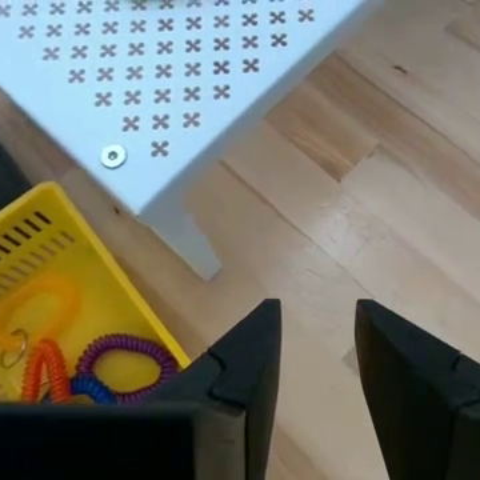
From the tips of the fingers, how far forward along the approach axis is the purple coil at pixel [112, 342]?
5.1 inches
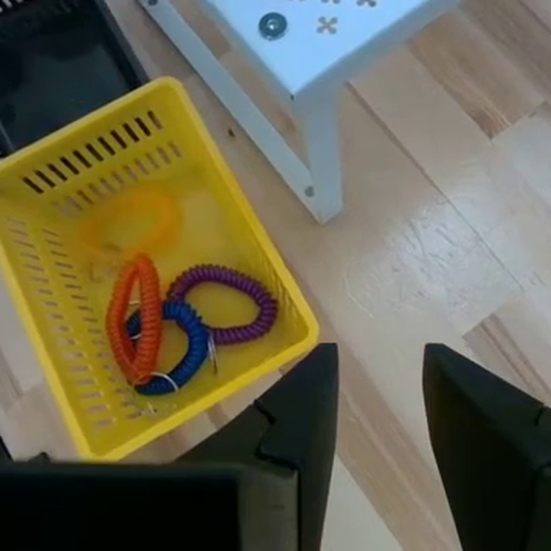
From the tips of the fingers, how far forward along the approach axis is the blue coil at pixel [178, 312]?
5.5 inches
